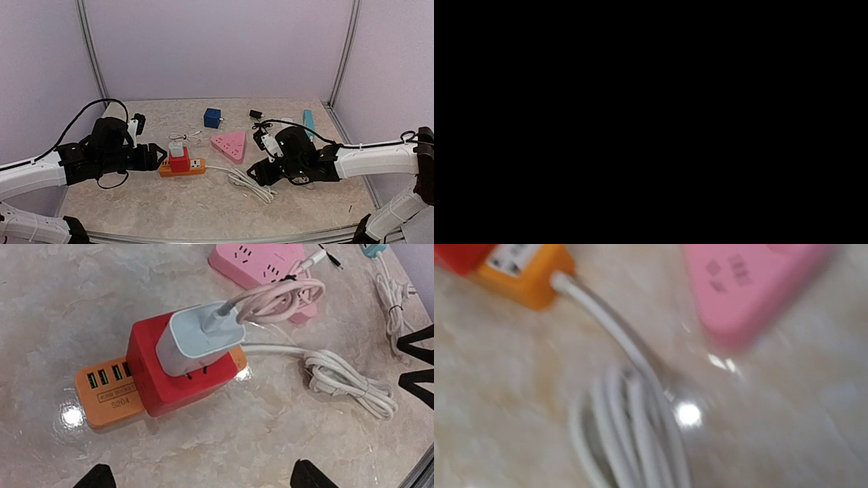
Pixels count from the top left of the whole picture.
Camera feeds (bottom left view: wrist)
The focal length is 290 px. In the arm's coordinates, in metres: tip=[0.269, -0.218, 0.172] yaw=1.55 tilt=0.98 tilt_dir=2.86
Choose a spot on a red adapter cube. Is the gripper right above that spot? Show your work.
Red adapter cube: at (169, 383)
Where the gripper would land: (137, 474)
Offset right in the image ≈ 0.006 m
Offset up in the image ≈ 0.058 m
Image right, in the arm's axes = (cos(yaw), sin(yaw)) = (cos(1.55), sin(1.55)) = (0.021, 1.000)
Image up, in the arm's axes = (-sin(yaw), cos(yaw)) = (-1.000, 0.021)
Move = offset right · image right + offset up · image up = 0.006 · (0.021, 1.000) + 0.058 · (-1.000, 0.021) = (-0.058, 0.007) m
Goal = tip + move = (0.269, -0.218) + (-0.058, 0.007) = (0.211, -0.211) m
Length of the move = √((-0.058)² + 0.007²) = 0.058 m
Lined up (within 0.02 m)? 0.058 ≥ 0.02, so no
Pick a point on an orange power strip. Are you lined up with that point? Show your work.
Orange power strip: at (103, 396)
Where the gripper would land: (137, 474)
Offset right in the image ≈ -0.033 m
Offset up in the image ≈ 0.060 m
Image right, in the arm's axes = (cos(yaw), sin(yaw)) = (cos(1.55), sin(1.55)) = (0.021, 1.000)
Image up, in the arm's axes = (-sin(yaw), cos(yaw)) = (-1.000, 0.021)
Move = offset right · image right + offset up · image up = -0.033 · (0.021, 1.000) + 0.060 · (-1.000, 0.021) = (-0.061, -0.032) m
Goal = tip + move = (0.269, -0.218) + (-0.061, -0.032) = (0.208, -0.250) m
Length of the move = √((-0.061)² + (-0.032)²) = 0.069 m
Lined up (within 0.02 m)? 0.069 ≥ 0.02, so no
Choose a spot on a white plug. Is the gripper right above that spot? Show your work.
White plug: at (197, 337)
Where the gripper would land: (137, 474)
Offset right in the image ≈ 0.010 m
Offset up in the image ≈ 0.070 m
Image right, in the arm's axes = (cos(yaw), sin(yaw)) = (cos(1.55), sin(1.55)) = (0.021, 1.000)
Image up, in the arm's axes = (-sin(yaw), cos(yaw)) = (-1.000, 0.021)
Move = offset right · image right + offset up · image up = 0.010 · (0.021, 1.000) + 0.070 · (-1.000, 0.021) = (-0.070, 0.011) m
Goal = tip + move = (0.269, -0.218) + (-0.070, 0.011) = (0.199, -0.207) m
Length of the move = √((-0.070)² + 0.011²) = 0.071 m
Lined up (within 0.02 m)? 0.071 ≥ 0.02, so no
